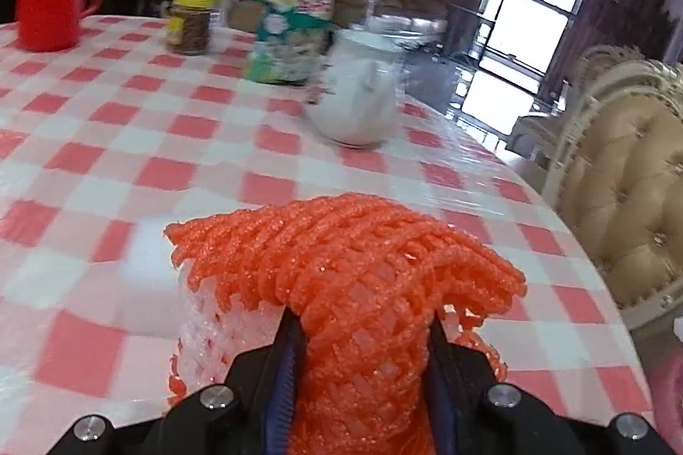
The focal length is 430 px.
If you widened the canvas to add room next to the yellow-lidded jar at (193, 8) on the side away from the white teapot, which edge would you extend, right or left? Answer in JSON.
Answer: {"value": "left"}
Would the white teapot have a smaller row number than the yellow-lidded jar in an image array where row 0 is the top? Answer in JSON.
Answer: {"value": "no"}
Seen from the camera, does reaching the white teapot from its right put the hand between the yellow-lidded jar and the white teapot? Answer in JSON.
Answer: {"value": "no"}
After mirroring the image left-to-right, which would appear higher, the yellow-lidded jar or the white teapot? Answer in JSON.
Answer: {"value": "the yellow-lidded jar"}
